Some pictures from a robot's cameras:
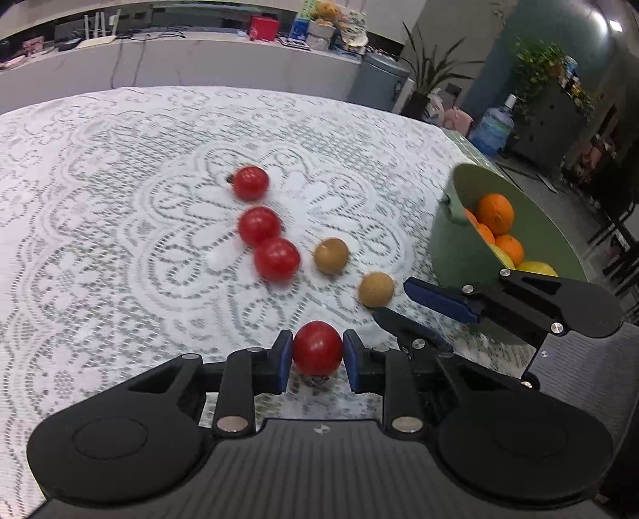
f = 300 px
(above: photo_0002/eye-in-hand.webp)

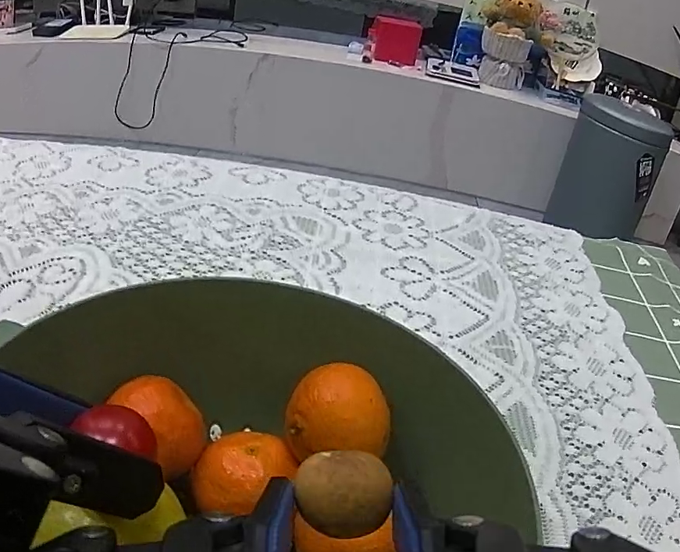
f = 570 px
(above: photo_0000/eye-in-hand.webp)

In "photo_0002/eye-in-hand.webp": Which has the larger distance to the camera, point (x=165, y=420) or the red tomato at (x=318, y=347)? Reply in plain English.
The red tomato at (x=318, y=347), by depth.
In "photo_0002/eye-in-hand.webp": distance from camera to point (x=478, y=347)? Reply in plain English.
About 0.229 meters.
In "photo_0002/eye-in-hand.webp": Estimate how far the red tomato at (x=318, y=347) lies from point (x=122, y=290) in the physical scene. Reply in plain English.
Around 0.135 meters.
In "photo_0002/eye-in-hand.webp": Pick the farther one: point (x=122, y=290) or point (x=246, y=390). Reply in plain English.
Point (x=122, y=290) is more distant.
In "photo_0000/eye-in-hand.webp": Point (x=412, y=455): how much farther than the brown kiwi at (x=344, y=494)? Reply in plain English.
Just about 0.088 meters.
